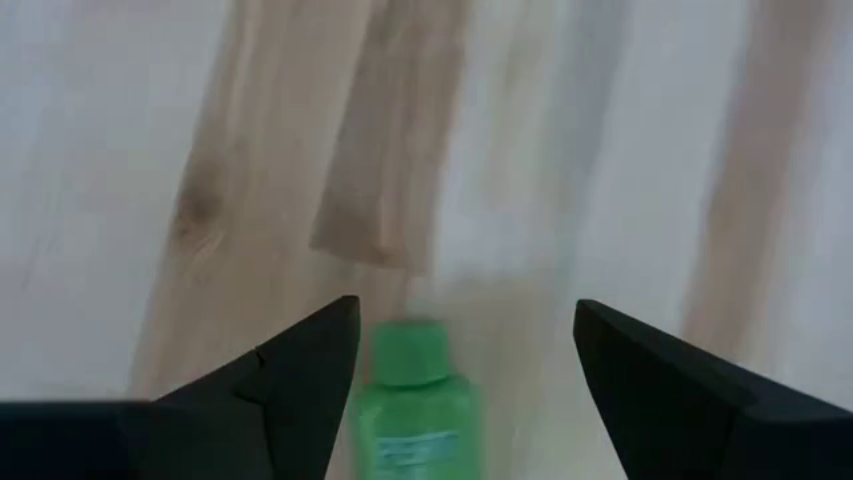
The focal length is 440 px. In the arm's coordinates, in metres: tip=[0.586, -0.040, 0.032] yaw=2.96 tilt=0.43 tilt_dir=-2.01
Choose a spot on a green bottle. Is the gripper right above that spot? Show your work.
Green bottle: pixel (416, 411)
Where the gripper would land: (447, 303)
Gap right in the picture ≈ -0.012 m
Gap up in the picture ≈ -0.027 m
Picture right, in the arm's axes = (cos(yaw), sin(yaw)) = (cos(2.96), sin(2.96)) = (-0.984, 0.181)
Picture up, in the arm's axes = (-sin(yaw), cos(yaw)) = (-0.181, -0.984)
Move = gap right * picture right + gap up * picture up = -0.012 * (-0.984, 0.181) + (-0.027) * (-0.181, -0.984) = (0.017, 0.024) m
Goal = tip + move = (0.586, -0.040) + (0.017, 0.024) = (0.603, -0.016) m
Length of the move = sqrt(0.017^2 + 0.024^2) = 0.029 m
Lined up (within 0.02 m)? 0.029 >= 0.02, so no
